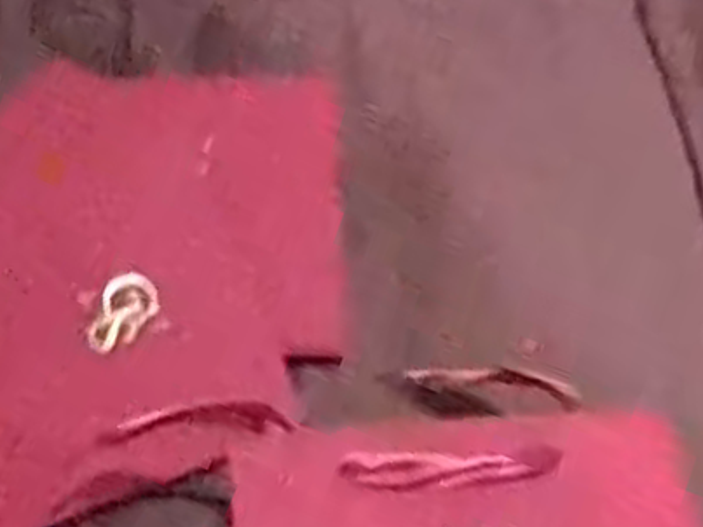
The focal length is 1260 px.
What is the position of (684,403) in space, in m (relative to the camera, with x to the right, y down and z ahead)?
(0.126, 0.053, 0.495)

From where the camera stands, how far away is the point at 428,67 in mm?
581

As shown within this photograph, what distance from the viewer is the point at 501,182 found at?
0.553 metres

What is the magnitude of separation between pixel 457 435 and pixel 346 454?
3.8 cm

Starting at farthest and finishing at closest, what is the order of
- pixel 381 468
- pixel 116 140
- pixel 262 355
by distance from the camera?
1. pixel 116 140
2. pixel 262 355
3. pixel 381 468

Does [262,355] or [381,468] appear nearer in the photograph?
[381,468]

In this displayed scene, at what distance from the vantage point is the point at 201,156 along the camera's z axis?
545mm

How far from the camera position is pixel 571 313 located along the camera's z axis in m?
0.521

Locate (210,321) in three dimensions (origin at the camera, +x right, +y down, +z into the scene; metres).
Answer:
(-0.056, 0.023, 0.498)

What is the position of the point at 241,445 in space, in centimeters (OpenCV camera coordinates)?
(-3.5, 5.7, 39.7)

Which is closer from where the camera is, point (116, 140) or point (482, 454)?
point (482, 454)

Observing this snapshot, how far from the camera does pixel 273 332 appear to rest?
0.500m

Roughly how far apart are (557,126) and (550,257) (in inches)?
2.69

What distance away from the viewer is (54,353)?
18.99 inches

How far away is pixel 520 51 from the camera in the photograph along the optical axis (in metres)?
0.591

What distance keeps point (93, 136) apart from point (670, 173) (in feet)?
0.826

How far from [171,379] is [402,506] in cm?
13.3

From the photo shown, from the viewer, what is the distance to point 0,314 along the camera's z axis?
1.605ft

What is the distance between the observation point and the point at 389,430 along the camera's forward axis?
1.334 feet

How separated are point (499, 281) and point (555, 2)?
6.31 inches

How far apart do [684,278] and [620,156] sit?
0.065 m

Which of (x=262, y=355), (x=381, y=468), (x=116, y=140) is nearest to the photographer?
(x=381, y=468)

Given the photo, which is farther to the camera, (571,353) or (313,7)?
(313,7)
